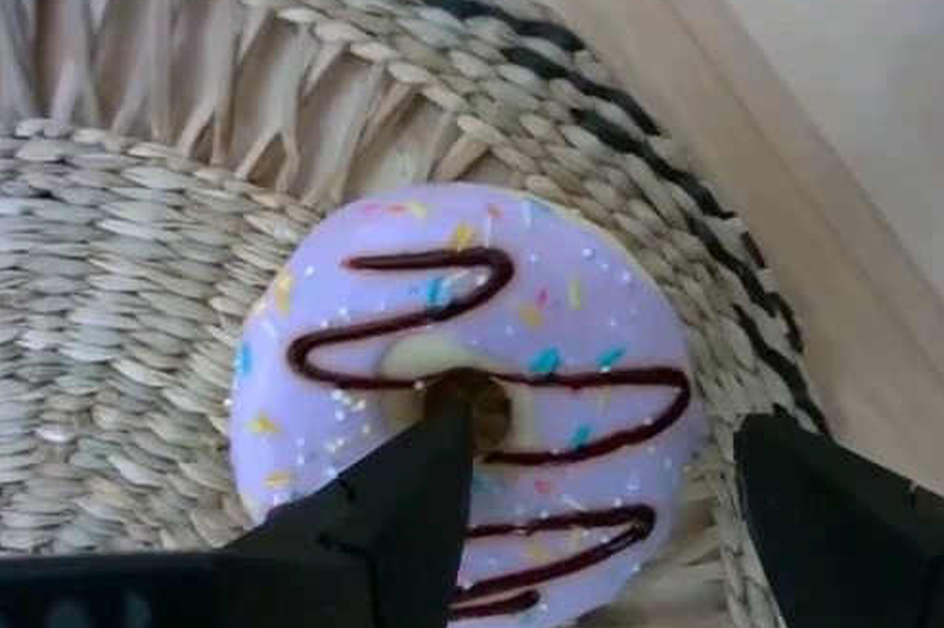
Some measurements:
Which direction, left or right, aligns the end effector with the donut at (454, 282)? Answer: Left
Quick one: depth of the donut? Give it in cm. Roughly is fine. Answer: Approximately 10 cm
